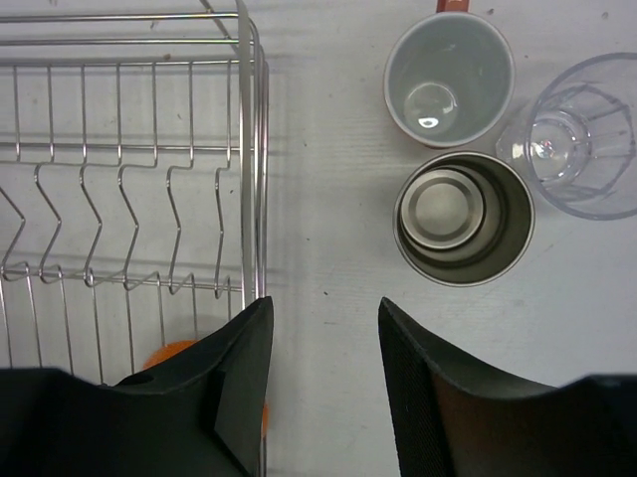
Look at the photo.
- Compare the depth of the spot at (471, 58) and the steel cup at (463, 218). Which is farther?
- Between the spot at (471, 58) and the steel cup at (463, 218), the object deeper in the scene is the steel cup at (463, 218).
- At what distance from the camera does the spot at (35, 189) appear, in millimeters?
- The depth of the spot at (35, 189) is 347 mm.
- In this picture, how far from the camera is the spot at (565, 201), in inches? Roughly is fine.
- Measured from the camera, the spot at (565, 201) is 11 in away.
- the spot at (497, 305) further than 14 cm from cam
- yep
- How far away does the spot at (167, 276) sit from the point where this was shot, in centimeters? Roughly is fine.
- The depth of the spot at (167, 276) is 34 cm.
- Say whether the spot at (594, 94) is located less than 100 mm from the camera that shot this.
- nope
